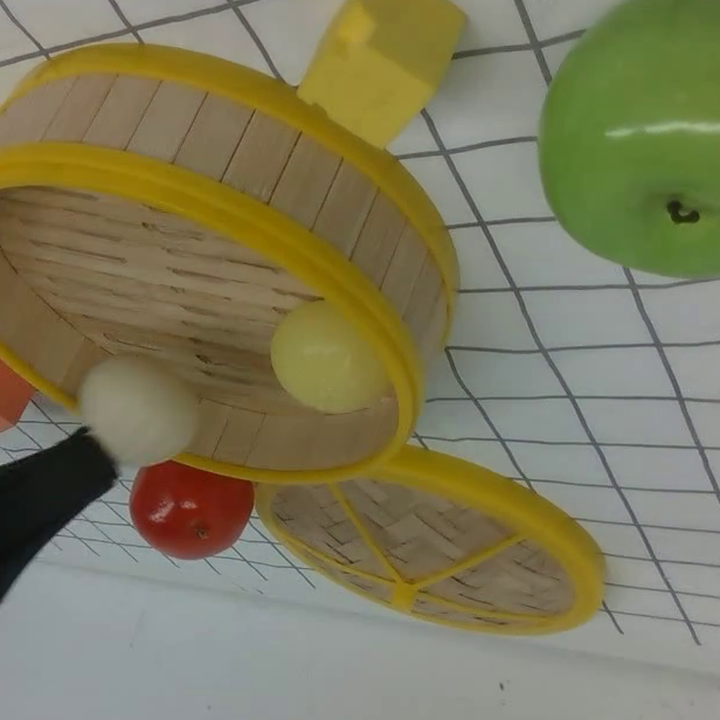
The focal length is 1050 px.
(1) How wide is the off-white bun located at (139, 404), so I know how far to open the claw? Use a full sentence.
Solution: The off-white bun located at (139, 404) is roughly 0.057 m across.
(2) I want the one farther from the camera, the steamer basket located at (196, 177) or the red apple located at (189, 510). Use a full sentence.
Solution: In terms of distance to the camera, between the steamer basket located at (196, 177) and the red apple located at (189, 510) the larger belongs to the red apple.
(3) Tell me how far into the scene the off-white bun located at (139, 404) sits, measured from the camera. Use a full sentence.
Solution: The off-white bun located at (139, 404) sits 0.481 m from the camera.
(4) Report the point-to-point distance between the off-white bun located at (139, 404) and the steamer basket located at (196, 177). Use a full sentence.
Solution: The distance from the off-white bun located at (139, 404) to the steamer basket located at (196, 177) is 0.151 m.
